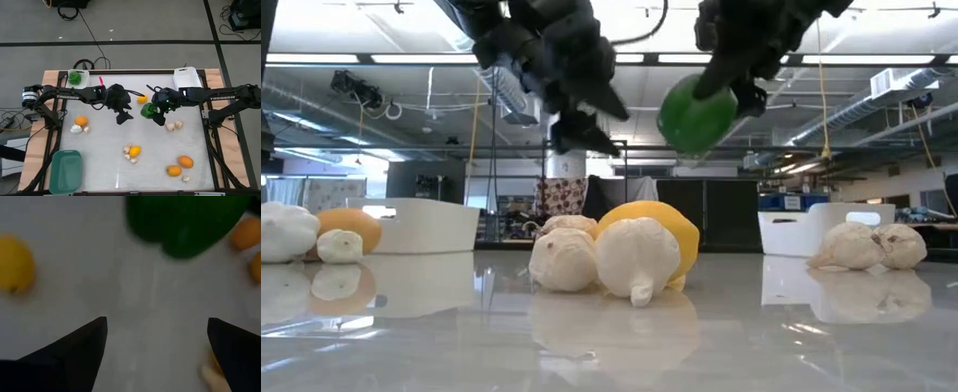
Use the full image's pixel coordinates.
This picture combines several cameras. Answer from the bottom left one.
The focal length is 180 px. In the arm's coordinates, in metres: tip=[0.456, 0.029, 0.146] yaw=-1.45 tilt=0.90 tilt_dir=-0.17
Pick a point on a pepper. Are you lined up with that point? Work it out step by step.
Pepper: at (187, 220)
Spot straight below the gripper: (115, 360)
Error right in the picture ≈ -0.003 m
Error up in the picture ≈ 0.042 m
Picture right, in the arm's axes = (cos(yaw), sin(yaw)) = (cos(-1.45), sin(-1.45)) = (0.121, -0.993)
Picture up, in the arm's axes = (-sin(yaw), cos(yaw)) = (0.993, 0.121)
Move = error right × picture right + error up × picture up = -0.003 × (0.121, -0.993) + 0.042 × (0.993, 0.121) = (0.041, 0.008) m
Goal = tip + move = (0.456, 0.029) + (0.041, 0.008) = (0.497, 0.037) m
Distance to move = √(0.041² + 0.008²) = 0.042 m
Lined up (within 0.02 m)? 0.042 ≥ 0.02, so no
